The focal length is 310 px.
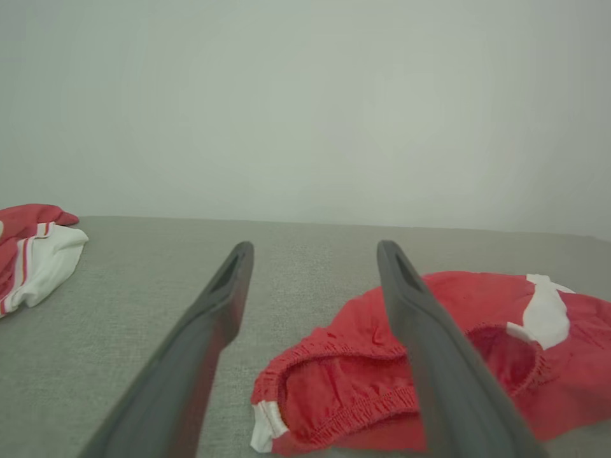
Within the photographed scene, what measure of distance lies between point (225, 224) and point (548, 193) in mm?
733

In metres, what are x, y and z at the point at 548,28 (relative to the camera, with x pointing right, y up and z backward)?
(0.460, 0.382, -0.566)

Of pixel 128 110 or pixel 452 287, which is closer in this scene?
pixel 452 287

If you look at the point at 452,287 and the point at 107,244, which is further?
the point at 107,244

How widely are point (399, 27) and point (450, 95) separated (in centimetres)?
15.7

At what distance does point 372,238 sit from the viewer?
441mm

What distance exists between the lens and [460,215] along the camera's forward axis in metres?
0.69

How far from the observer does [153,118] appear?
54.6cm

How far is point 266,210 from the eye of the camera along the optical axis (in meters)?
0.63

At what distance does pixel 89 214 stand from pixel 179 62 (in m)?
0.33

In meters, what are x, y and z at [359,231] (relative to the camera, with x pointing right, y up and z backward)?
(0.082, -0.004, -0.466)

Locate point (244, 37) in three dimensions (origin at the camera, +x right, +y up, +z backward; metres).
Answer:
(-0.099, 0.315, -0.517)

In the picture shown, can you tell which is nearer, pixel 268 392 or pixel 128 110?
pixel 268 392

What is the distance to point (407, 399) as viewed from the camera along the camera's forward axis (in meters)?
0.18

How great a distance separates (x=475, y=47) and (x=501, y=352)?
57.8 cm

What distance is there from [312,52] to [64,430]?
1.898 ft

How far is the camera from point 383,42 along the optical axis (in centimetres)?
54.4

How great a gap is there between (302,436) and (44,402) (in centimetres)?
16.8

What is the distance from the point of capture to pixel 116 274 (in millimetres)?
312

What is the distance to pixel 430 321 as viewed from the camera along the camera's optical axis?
0.07 meters

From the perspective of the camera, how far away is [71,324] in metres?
0.25

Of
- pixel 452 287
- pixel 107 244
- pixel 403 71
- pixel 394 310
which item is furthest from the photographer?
pixel 403 71

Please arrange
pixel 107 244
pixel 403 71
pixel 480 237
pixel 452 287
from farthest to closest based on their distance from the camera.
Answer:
pixel 403 71, pixel 480 237, pixel 107 244, pixel 452 287
